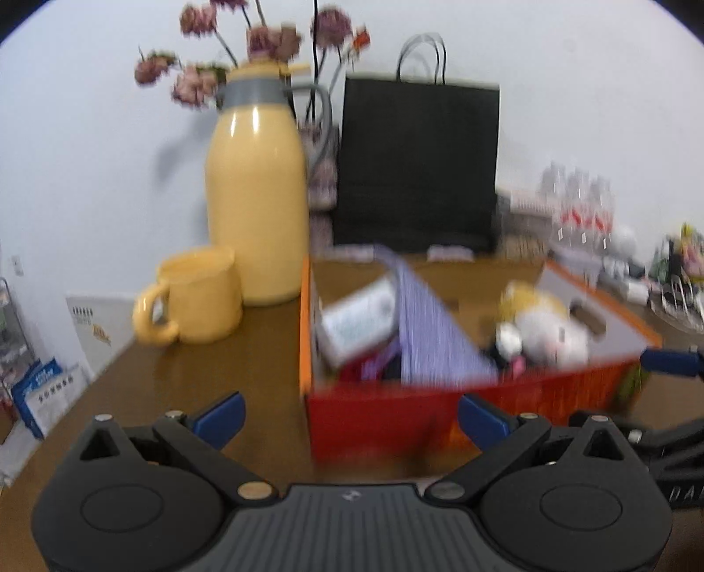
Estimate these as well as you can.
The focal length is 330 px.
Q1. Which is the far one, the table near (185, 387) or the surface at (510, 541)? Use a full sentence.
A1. Comparing the table near (185, 387) with the surface at (510, 541), the object at greater depth is the table near (185, 387).

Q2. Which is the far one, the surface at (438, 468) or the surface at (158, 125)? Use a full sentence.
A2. Comparing the surface at (438, 468) with the surface at (158, 125), the object at greater depth is the surface at (158, 125).

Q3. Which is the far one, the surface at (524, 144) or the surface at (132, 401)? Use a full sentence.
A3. Comparing the surface at (524, 144) with the surface at (132, 401), the object at greater depth is the surface at (524, 144).

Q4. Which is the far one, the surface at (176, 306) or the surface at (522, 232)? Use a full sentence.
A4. Comparing the surface at (176, 306) with the surface at (522, 232), the object at greater depth is the surface at (522, 232).

